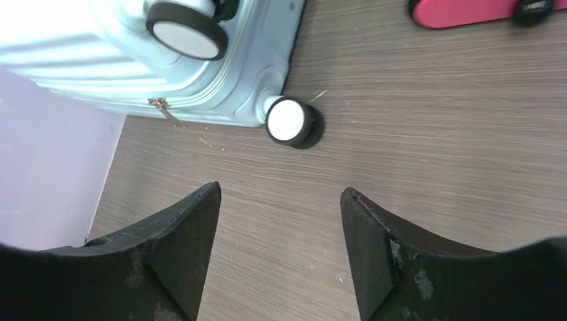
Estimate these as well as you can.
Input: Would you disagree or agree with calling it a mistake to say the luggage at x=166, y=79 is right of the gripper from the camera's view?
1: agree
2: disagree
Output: 1: agree
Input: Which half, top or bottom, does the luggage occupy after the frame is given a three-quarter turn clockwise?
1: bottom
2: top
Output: 1: bottom
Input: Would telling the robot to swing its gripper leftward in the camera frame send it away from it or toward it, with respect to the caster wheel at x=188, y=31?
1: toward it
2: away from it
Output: 1: toward it
